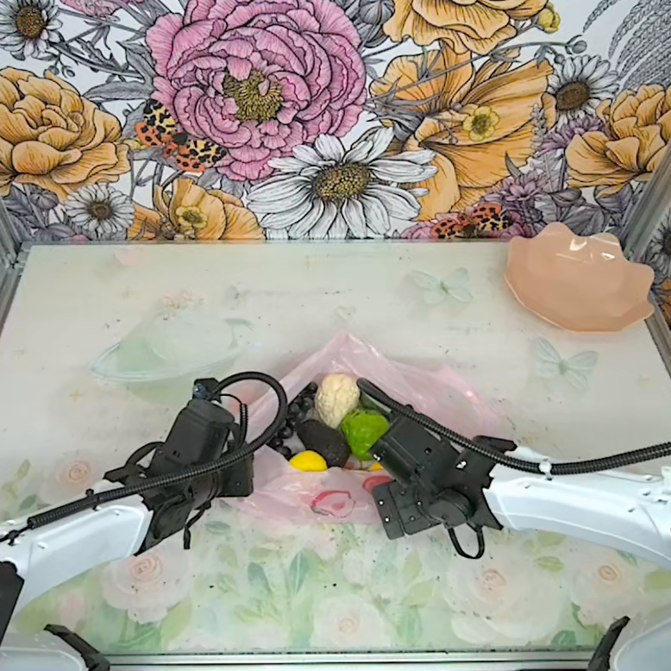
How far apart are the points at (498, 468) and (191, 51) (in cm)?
73.7
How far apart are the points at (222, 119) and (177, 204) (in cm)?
20.6
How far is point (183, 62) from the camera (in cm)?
99.9
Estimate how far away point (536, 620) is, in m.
0.823
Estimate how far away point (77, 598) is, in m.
0.837
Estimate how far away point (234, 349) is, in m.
1.094
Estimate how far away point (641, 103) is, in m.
1.056
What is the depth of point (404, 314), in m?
1.151
